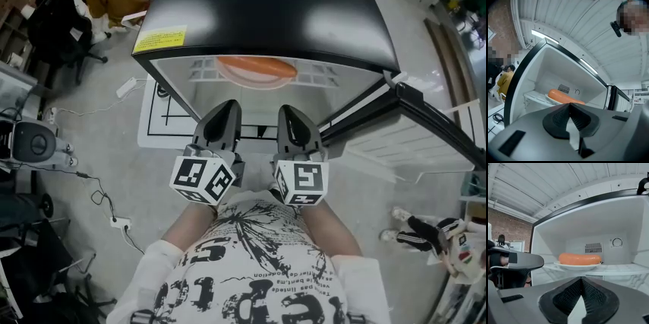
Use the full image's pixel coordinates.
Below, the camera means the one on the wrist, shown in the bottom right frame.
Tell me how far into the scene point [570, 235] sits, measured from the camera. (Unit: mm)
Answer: 326 mm
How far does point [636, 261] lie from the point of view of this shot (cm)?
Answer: 13.5 cm
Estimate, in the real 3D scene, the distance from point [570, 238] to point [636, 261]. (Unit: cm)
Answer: 32.1 cm
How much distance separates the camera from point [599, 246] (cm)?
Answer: 28.8 cm
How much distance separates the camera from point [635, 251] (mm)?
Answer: 145 mm
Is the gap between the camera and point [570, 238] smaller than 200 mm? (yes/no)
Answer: no
